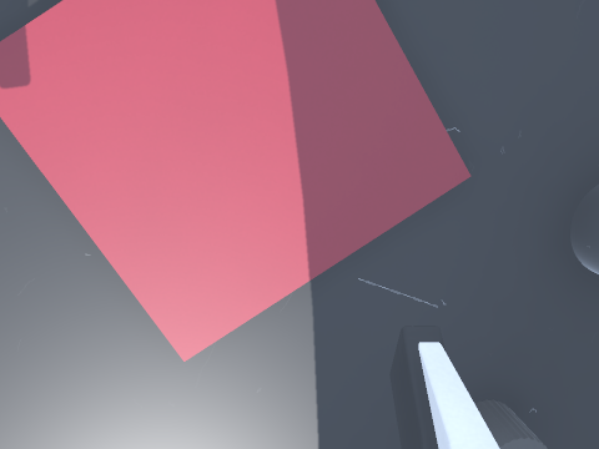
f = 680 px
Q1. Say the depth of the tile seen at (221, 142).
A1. Roughly 0.175 meters.

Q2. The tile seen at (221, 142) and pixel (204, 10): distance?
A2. 0.033 meters

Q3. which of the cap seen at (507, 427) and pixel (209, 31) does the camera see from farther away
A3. The cap seen at (507, 427) sits farther back.

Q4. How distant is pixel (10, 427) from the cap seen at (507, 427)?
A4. ~0.139 meters

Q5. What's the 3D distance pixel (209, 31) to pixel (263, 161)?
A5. 0.035 meters or so.

